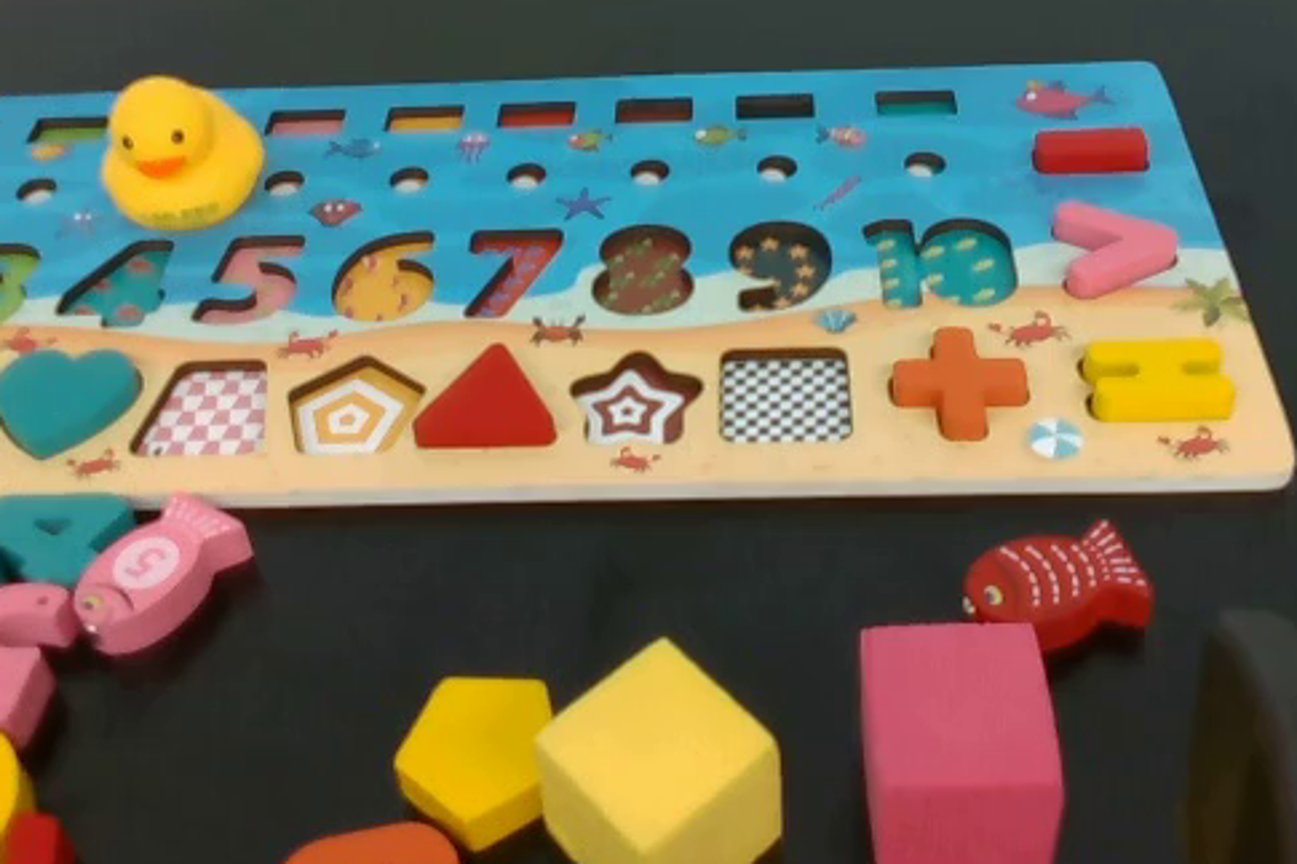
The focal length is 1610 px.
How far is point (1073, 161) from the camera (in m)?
0.528
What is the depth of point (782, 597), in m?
0.413
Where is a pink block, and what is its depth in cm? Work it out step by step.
Position in the image: (961, 750)
Opposite edges: (864, 759), (1057, 750)
Size in the image = √((1057 - 864)² + (759 - 750)²) = 193 px
Real size ≈ 3.9 cm
Depth = focal length · real size / size in the image = 1610 · 3.9 / 193 = 32.5 cm
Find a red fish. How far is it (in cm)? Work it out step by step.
Position in the image: (1057, 584)
Opposite edges: (968, 612), (1139, 569)
Size in the image = √((1139 - 968)² + (612 - 569)²) = 176 px
Real size ≈ 4.4 cm
Depth = focal length · real size / size in the image = 1610 · 4.4 / 176 = 40.3 cm
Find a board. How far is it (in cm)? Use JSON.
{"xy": [707, 260], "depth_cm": 50.4}
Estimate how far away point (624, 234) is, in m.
0.515
